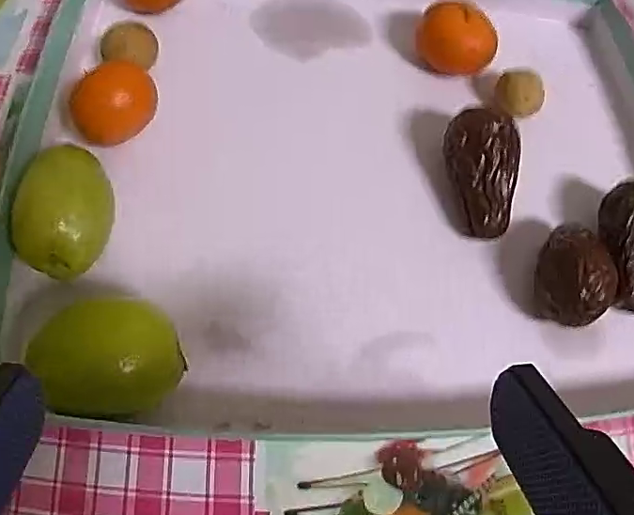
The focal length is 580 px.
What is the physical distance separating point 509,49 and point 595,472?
25.7 centimetres

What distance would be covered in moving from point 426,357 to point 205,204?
102mm

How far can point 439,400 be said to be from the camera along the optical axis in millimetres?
201

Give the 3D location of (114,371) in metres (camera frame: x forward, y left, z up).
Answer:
(0.161, 0.059, -0.035)

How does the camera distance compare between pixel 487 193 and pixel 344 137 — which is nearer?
pixel 487 193

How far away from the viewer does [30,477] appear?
16.8cm

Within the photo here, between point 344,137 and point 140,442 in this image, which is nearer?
point 140,442

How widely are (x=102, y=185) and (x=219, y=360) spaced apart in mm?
73

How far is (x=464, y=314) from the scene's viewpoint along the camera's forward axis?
8.49 inches

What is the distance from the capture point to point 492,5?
0.954 feet

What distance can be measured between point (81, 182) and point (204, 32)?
116 mm

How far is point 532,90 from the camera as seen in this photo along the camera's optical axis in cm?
24.4

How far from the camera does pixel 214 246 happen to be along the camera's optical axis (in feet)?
0.70

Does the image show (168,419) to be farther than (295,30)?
No

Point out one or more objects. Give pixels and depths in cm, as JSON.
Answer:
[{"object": "small brown fruit", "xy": [131, 44], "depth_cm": 22.6}, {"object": "white tray", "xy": [332, 166], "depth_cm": 23.4}]

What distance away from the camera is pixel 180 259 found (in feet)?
0.69

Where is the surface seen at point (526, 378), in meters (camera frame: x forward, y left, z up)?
(0.099, -0.038, -0.022)

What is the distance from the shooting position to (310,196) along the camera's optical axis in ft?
0.75
